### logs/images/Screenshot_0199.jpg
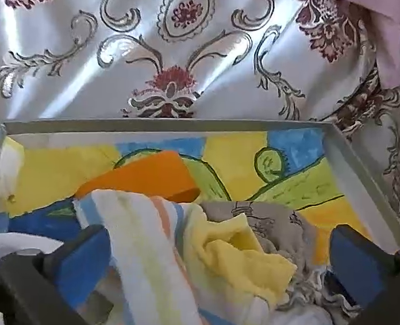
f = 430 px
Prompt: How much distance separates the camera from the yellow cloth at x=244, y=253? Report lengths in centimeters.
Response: 25.7 cm.

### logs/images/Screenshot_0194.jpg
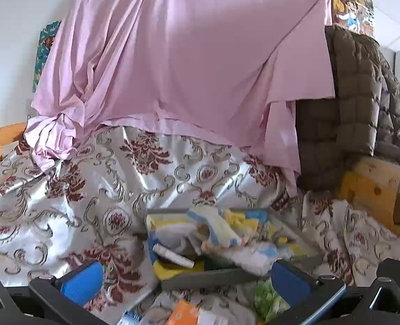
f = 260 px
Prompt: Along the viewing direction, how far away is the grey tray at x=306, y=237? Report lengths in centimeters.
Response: 56.6 cm.

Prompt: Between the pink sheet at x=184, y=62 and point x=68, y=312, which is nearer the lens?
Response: Point x=68, y=312.

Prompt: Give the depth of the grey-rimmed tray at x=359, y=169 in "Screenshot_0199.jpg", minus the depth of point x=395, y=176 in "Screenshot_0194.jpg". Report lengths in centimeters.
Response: -18.0 cm.

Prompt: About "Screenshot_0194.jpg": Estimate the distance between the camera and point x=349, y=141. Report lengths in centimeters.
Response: 71.7 cm.

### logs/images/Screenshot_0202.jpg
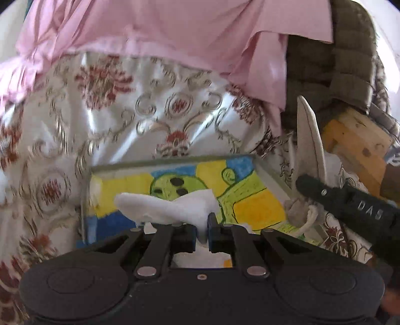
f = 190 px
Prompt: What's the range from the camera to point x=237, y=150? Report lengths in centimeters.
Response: 41.7 cm.

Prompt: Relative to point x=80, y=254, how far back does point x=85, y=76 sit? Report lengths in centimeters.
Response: 27.2 cm.

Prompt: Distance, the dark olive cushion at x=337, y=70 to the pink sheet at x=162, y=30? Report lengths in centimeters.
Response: 62.2 cm.

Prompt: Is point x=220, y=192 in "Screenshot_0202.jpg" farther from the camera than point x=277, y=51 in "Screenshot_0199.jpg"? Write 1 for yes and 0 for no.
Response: 0

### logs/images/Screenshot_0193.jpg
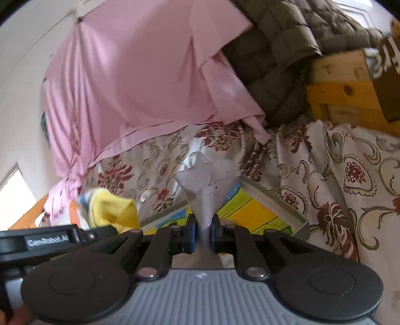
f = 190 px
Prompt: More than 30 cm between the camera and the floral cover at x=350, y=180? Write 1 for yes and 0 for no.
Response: 0

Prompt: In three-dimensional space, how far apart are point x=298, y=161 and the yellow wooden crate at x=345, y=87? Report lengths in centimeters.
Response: 21.6 cm.

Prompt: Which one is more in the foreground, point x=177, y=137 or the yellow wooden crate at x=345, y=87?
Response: The yellow wooden crate at x=345, y=87.

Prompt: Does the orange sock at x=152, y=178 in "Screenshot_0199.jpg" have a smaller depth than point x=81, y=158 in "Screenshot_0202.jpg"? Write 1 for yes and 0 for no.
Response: 0

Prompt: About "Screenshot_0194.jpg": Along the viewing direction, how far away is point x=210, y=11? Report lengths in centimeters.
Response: 108.9 cm.

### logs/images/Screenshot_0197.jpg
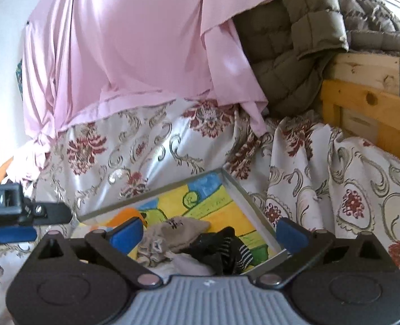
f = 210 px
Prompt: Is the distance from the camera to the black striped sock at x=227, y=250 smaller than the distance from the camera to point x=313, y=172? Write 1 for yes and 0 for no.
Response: 1

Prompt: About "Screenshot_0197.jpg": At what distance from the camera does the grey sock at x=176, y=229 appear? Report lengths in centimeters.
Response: 27.7 cm.

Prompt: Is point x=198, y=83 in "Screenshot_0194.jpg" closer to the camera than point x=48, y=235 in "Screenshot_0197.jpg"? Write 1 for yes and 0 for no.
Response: 0

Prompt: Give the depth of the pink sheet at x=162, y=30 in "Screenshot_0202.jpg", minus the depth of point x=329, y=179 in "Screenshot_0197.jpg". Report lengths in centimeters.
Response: 27.7 cm.

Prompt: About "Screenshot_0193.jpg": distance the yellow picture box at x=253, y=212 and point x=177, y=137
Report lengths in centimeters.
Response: 34.7 cm.

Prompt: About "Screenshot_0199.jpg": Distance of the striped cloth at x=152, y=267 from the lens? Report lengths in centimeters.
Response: 21.3 cm.

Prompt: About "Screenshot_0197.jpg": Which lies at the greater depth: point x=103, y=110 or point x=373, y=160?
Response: Point x=103, y=110.

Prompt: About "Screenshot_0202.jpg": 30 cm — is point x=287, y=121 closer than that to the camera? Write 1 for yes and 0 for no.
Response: 0

